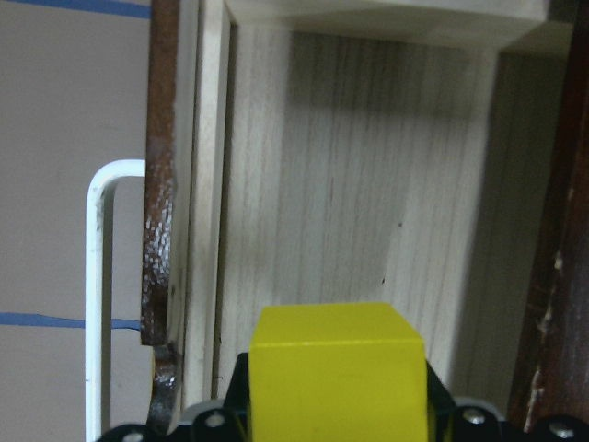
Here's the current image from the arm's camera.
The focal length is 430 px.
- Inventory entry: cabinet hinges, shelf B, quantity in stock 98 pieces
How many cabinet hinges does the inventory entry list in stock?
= 98 pieces
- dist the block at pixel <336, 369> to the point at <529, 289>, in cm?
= 8.3
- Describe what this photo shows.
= The camera looks down into an open wooden drawer with a pale wood-grain bottom and dark brown edges. A bright yellow block is at the gripper in the foreground. A white handle is on the left, over a brownish-grey surface with blue lines.
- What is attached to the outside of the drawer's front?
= A white handle
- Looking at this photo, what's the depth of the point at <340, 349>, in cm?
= 12.2
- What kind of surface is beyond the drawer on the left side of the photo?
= It is a plain brownish-grey surface with blue strips across it.
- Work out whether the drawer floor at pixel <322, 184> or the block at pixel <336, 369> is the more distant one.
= drawer floor
